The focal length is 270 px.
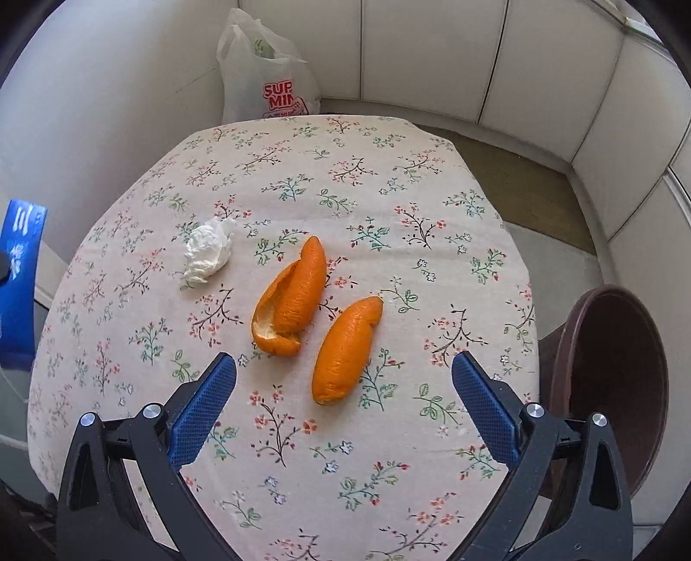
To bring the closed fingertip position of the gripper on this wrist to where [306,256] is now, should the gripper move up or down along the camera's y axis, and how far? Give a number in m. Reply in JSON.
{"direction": "up", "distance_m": 0.057}

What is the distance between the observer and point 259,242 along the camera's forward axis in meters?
0.24

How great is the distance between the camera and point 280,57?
1.740ft

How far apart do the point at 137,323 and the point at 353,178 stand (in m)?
0.28

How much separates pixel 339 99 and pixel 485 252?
81.1 centimetres

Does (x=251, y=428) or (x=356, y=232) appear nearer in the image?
(x=251, y=428)

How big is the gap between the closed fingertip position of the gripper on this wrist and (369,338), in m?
0.06

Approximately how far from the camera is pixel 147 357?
0.19m

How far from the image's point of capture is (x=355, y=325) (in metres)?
0.18

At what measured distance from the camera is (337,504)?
0.14m

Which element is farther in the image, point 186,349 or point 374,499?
point 186,349

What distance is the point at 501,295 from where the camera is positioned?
0.22 metres

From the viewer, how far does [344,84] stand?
70.4 cm

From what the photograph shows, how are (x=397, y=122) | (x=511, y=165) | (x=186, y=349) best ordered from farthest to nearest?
(x=511, y=165)
(x=397, y=122)
(x=186, y=349)

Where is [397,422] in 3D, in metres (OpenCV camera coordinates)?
(0.037, 0.101, 0.169)

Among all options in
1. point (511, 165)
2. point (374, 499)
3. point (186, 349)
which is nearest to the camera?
point (374, 499)

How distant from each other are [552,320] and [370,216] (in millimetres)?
520

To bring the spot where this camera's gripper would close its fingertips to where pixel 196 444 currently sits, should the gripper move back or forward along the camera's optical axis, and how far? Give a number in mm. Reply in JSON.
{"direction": "back", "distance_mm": 63}

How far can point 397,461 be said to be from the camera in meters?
0.15

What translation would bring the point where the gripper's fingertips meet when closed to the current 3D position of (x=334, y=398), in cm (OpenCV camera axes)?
(-0.9, 3.9, 3.1)

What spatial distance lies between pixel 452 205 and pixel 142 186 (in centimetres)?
45.0

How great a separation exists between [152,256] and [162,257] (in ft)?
0.06

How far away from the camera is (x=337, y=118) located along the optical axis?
360mm

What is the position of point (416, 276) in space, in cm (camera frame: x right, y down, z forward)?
(6.2, -0.4, 22.6)

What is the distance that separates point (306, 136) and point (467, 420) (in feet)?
1.26

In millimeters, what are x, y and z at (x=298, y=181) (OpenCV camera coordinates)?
(-54, -114, 286)

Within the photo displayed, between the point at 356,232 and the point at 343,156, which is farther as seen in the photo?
the point at 343,156
